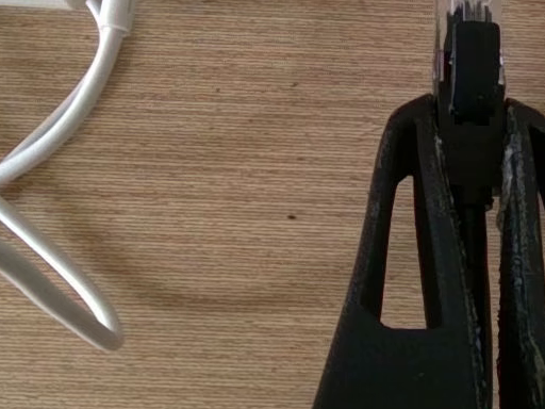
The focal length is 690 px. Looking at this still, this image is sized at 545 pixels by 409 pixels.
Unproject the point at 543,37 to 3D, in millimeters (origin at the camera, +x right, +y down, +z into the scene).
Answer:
(54, -33, 129)

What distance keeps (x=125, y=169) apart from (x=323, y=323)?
4.8 cm

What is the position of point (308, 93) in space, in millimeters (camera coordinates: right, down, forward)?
(7, -22, 135)

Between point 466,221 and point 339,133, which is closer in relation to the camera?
point 466,221

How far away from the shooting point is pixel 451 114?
111mm

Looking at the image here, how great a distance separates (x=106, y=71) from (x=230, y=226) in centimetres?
3.5

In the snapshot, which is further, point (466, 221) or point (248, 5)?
point (248, 5)

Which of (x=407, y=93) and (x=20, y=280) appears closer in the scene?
(x=20, y=280)

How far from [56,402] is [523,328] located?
8.8 centimetres

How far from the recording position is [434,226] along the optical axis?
3.78 inches

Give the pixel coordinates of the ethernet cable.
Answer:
(467, 47)

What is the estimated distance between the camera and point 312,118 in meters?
0.134

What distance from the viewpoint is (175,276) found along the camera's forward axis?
135mm

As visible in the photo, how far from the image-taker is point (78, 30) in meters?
0.146

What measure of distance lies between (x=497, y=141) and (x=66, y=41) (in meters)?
0.089

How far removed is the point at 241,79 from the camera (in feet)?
0.452

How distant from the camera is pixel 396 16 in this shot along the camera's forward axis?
0.441 ft

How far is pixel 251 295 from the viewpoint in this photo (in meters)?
0.131
